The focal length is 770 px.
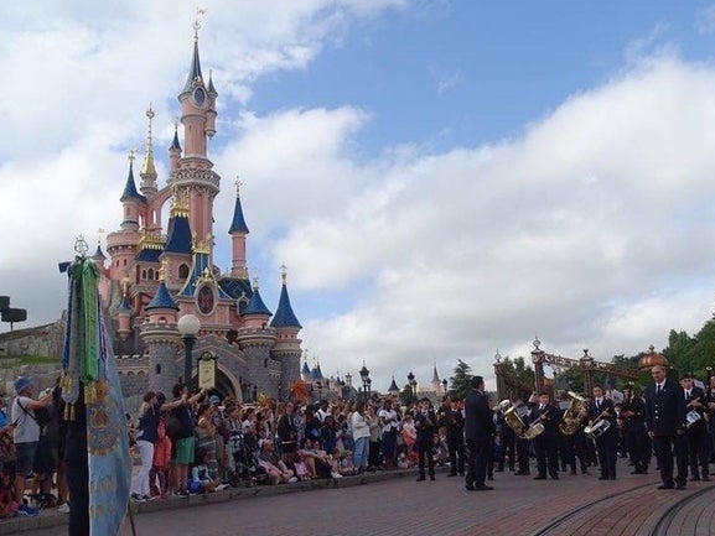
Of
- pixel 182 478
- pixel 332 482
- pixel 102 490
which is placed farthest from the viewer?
pixel 332 482

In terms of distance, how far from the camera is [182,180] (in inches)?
2687

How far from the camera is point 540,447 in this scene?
15.2 m

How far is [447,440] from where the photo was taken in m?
16.7

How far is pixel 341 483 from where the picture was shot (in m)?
16.5

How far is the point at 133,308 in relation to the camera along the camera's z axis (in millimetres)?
66171

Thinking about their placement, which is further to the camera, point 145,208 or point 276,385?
point 145,208

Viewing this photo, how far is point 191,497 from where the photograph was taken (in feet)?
41.4

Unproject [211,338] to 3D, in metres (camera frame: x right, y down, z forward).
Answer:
(-10.96, 5.29, 57.48)

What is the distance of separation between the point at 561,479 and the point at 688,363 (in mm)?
62668

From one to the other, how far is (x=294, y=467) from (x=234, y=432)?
6.01 ft

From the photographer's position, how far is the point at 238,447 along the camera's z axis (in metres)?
15.0

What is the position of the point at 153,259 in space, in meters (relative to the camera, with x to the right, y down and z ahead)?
(-18.46, -0.78, 69.14)

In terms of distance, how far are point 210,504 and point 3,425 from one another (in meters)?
3.63

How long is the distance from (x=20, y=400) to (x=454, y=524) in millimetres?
5981

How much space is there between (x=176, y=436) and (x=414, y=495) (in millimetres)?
4041

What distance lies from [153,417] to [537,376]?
1951 centimetres

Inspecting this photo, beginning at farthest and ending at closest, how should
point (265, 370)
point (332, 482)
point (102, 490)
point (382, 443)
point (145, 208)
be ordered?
point (145, 208) > point (265, 370) > point (382, 443) > point (332, 482) > point (102, 490)

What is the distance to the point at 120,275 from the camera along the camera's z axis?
70751mm

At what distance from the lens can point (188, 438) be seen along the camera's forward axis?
13.0 meters

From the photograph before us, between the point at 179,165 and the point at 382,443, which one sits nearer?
the point at 382,443

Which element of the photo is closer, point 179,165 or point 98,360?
point 98,360

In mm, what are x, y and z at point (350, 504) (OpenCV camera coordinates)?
(-115, 3587, 11669)
